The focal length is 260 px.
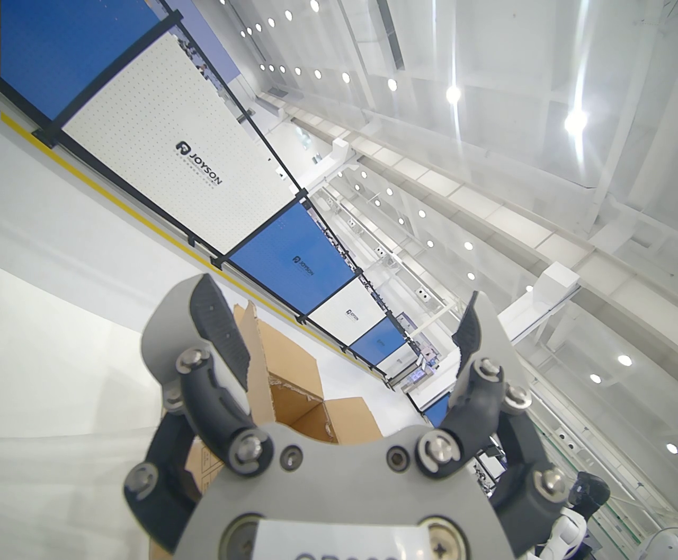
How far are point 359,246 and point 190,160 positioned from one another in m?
8.10

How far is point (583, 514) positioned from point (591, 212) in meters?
9.05

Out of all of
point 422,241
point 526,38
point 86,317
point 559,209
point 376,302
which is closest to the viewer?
point 86,317

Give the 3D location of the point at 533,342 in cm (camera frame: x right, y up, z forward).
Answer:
(722.7, -237.8, 949.5)

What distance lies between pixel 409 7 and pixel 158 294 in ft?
30.62

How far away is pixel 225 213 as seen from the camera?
2.35 meters

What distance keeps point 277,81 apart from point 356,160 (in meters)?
5.17

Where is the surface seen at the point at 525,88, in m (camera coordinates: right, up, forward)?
(4.702, 5.015, 6.167)

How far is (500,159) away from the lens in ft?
25.99

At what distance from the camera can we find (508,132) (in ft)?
24.18

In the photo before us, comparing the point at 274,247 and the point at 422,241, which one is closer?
the point at 274,247

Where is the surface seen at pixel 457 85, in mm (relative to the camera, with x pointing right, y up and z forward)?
(3314, 5790, 7211)

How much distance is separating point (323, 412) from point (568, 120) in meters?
9.19

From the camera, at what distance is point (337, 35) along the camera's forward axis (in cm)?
799.0

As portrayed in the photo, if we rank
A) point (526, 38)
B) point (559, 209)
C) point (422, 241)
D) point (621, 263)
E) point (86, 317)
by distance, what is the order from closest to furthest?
point (86, 317) < point (526, 38) < point (621, 263) < point (559, 209) < point (422, 241)

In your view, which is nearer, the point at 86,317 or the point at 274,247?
the point at 86,317

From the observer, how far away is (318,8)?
7496 mm

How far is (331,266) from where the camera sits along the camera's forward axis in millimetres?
3421

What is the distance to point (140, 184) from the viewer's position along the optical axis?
1.89 metres

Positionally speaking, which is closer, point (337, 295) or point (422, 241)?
point (337, 295)

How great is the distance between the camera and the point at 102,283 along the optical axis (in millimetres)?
1261

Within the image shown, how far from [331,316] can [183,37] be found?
3466 mm

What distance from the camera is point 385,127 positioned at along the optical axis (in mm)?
9789
